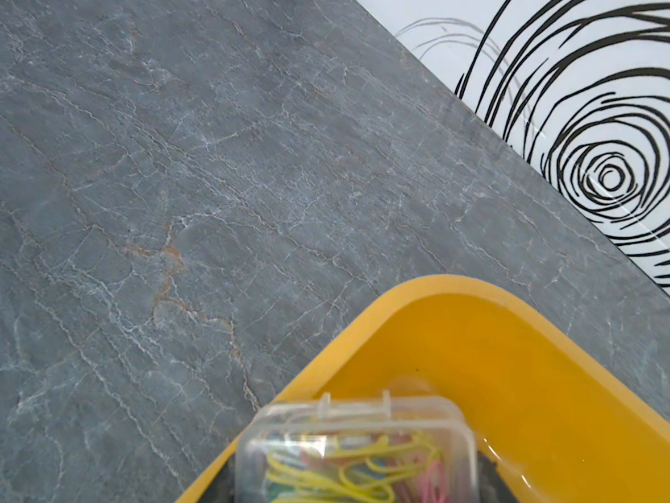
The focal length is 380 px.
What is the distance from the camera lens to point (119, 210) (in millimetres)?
215

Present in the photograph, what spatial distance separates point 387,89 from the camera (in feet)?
1.10

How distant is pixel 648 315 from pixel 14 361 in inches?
14.69

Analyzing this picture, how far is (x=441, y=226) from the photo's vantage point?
262mm

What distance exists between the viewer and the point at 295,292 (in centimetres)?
21.2

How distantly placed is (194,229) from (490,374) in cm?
16.8

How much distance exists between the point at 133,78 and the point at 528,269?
0.30 meters

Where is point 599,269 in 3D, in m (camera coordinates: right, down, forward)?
(0.200, 0.013, 0.276)

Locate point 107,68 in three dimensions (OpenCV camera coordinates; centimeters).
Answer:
(-15.4, -11.5, 27.0)

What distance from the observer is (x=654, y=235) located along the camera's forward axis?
0.31 m

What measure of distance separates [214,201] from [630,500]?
0.24 m

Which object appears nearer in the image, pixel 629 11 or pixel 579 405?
pixel 579 405

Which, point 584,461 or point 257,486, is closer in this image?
point 257,486

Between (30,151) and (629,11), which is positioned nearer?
(30,151)

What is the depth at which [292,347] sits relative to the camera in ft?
0.64

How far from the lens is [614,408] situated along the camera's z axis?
0.14 metres

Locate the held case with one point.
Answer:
(353, 482)

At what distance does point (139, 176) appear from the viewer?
0.754 feet
